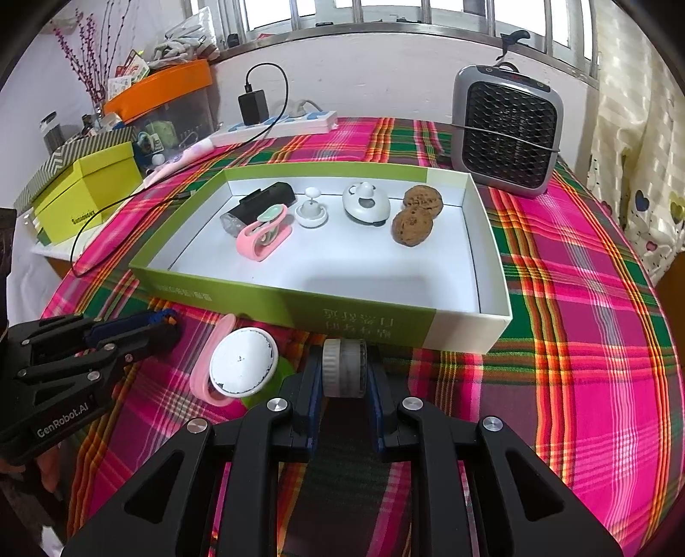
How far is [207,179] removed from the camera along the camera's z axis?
31.2 centimetres

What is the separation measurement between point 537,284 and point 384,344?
12.2 cm

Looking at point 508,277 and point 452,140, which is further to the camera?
point 452,140

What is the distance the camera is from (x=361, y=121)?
0.420 m

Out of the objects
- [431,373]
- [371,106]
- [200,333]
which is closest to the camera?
[431,373]

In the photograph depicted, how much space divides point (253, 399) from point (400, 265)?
122 millimetres

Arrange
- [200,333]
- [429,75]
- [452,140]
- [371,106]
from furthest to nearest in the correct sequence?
[371,106], [429,75], [452,140], [200,333]

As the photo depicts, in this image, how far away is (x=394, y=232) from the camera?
0.593ft

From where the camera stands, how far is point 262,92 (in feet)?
1.243

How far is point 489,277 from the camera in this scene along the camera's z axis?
5.25 inches

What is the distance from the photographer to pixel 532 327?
0.426 ft

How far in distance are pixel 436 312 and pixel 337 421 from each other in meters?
0.067

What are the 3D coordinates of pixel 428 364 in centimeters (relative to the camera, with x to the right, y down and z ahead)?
(4.4, 3.9, 12.5)

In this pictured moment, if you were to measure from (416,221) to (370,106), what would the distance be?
0.461 m

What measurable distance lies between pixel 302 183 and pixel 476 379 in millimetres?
212

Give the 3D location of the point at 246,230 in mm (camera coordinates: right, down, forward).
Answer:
(-68, -41, 178)

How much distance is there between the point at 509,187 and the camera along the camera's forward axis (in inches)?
8.64

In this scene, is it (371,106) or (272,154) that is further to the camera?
(371,106)

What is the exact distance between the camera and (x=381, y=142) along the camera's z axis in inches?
13.18

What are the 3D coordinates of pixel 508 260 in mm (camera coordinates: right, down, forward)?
(125, -20, 168)

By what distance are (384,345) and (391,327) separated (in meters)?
0.017

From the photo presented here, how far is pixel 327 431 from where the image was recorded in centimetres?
10.9

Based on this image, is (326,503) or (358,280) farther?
(358,280)
